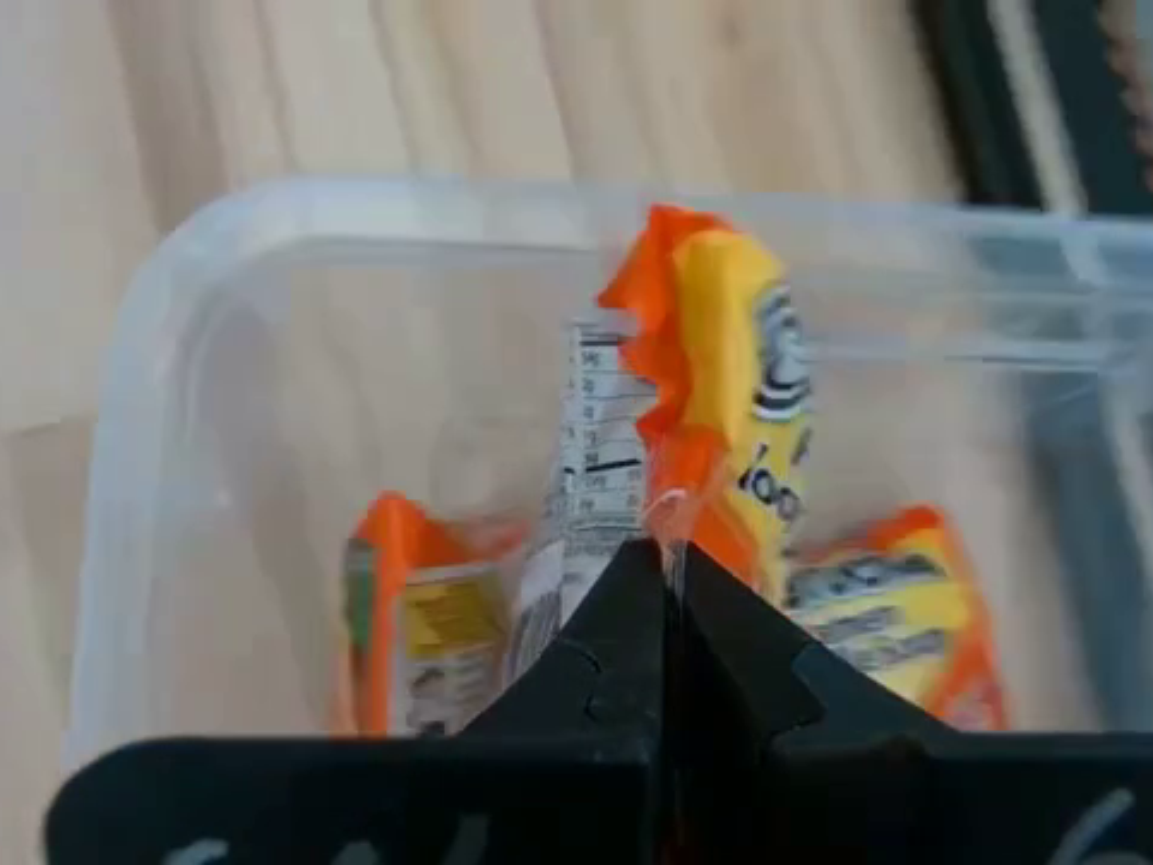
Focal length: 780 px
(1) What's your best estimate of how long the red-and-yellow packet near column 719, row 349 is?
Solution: The real-world length of the red-and-yellow packet near column 719, row 349 comes to approximately 0.061 m.
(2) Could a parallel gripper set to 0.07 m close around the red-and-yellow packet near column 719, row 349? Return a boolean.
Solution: True
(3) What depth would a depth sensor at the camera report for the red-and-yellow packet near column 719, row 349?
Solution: The camera's distance to the red-and-yellow packet near column 719, row 349 comes out to 0.114 m.
